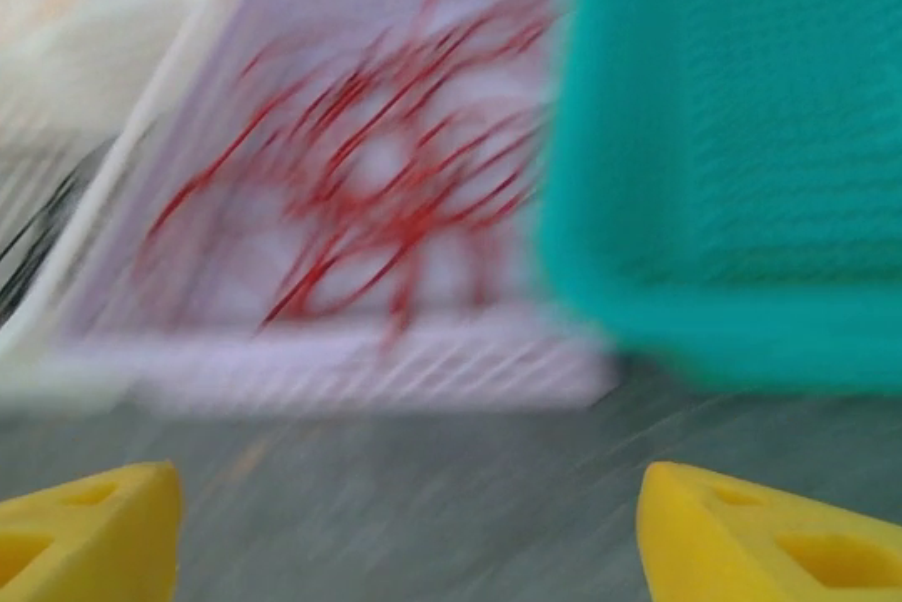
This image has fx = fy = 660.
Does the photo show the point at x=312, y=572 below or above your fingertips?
Below.
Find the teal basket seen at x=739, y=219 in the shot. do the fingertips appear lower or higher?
Lower.
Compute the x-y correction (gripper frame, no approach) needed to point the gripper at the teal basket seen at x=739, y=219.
Right 14.5 centimeters / down 4.1 centimeters.
